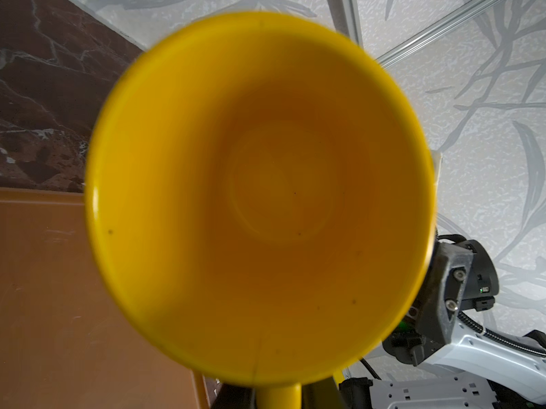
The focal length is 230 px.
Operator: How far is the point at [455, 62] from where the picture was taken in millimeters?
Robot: Roughly 678 mm from the viewpoint.
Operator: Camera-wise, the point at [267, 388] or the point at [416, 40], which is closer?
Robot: The point at [267, 388].
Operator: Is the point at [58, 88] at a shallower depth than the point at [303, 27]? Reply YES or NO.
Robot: NO
